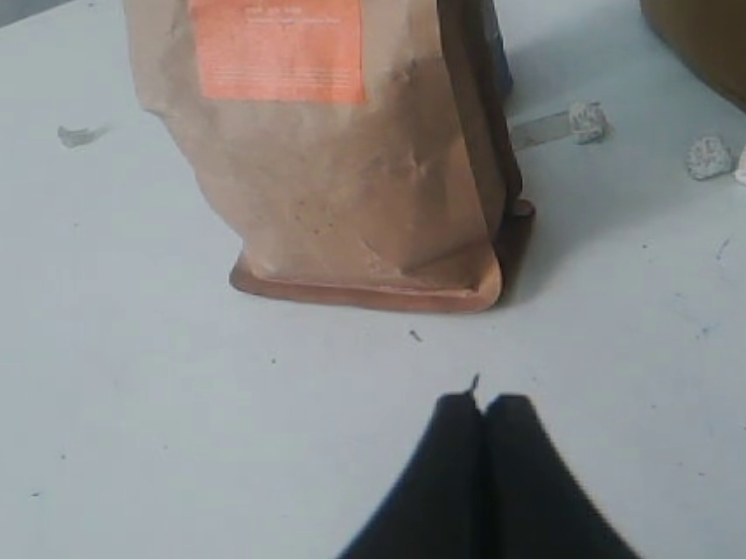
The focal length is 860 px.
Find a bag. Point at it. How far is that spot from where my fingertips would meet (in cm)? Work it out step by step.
Where the fingertips would meet: at (484, 455), depth ≈ 12.0 cm
Bag: at (310, 55), depth ≈ 25.1 cm
Forward = object depth - fingertip depth = 25.1 - 12.0 = 13.1 cm
Right of the fingertips ≈ -4.9 cm
Down from the fingertips ≈ -8.2 cm
Distance = √(forward² + right² + down²) = √(13.1² + (-4.9)² + (-8.2)²) = 16.2 cm
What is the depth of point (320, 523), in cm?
26.8
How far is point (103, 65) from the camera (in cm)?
56.8
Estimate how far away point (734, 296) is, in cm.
30.9
